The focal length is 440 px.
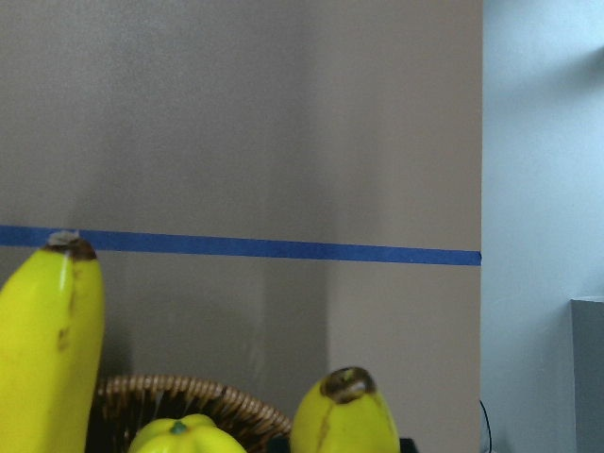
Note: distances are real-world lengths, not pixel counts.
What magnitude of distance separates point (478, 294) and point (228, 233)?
0.578ft

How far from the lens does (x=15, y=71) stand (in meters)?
0.224

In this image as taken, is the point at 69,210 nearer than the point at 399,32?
Yes

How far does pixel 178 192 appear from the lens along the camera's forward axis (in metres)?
0.245

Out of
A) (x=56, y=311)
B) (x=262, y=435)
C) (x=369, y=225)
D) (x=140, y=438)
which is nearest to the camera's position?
(x=56, y=311)

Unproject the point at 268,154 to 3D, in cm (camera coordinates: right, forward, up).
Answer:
(-2.0, 26.2, 4.3)

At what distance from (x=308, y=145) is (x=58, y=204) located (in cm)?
14.3

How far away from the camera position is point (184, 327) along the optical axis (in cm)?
24.0

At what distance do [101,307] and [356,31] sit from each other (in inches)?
9.02

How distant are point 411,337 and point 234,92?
19.0cm

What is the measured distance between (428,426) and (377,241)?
0.124 meters

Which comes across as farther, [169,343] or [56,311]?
[169,343]

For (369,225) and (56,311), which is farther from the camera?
(369,225)

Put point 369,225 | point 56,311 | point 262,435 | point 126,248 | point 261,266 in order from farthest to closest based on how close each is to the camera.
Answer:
point 369,225, point 261,266, point 126,248, point 262,435, point 56,311

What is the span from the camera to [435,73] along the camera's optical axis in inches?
11.91

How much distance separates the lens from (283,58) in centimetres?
26.9

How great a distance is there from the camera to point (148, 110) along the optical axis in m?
0.243

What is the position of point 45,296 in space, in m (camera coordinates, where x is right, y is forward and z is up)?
(-0.085, 0.144, -0.024)

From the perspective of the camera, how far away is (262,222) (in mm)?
258

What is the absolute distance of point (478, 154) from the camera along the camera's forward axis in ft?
1.012

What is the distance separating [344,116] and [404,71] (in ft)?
0.185

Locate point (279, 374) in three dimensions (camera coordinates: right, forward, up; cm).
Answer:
(-1.3, 25.4, -8.7)

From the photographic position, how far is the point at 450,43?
0.308 meters
